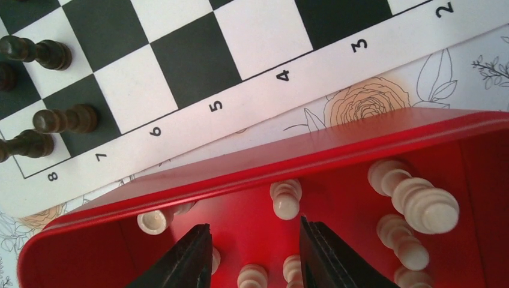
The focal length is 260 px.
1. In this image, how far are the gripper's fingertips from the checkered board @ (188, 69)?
90 millimetres.
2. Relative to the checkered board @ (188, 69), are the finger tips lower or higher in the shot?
Lower.
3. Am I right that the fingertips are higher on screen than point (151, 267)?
Yes.
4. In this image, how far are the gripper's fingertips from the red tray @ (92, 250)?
89 millimetres.
